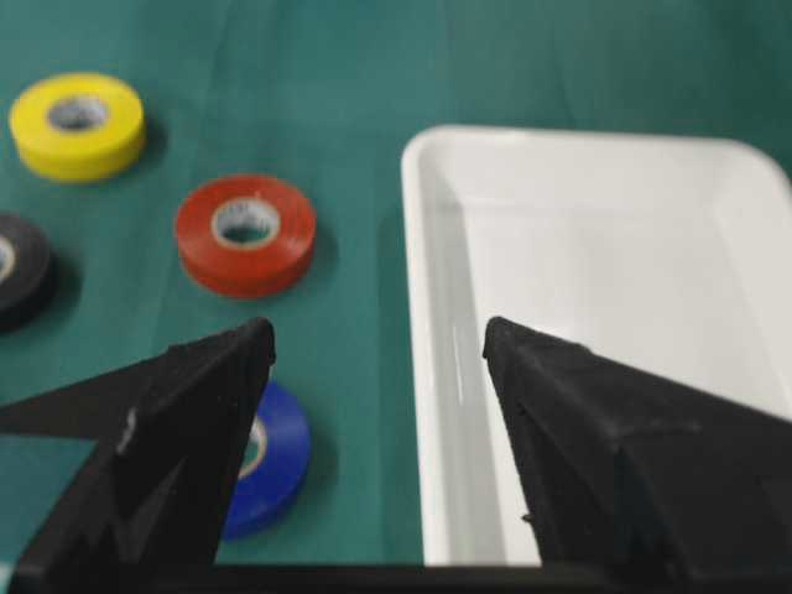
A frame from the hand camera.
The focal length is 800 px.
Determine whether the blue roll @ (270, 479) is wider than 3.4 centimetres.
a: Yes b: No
b
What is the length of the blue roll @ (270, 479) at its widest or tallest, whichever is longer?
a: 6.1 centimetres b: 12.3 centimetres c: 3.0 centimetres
a
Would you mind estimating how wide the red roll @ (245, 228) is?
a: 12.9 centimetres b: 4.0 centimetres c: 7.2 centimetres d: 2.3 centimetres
c
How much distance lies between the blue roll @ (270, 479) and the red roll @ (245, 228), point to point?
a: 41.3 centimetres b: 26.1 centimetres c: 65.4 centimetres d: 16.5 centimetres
d
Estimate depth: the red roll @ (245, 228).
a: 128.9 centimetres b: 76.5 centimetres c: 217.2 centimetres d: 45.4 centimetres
d
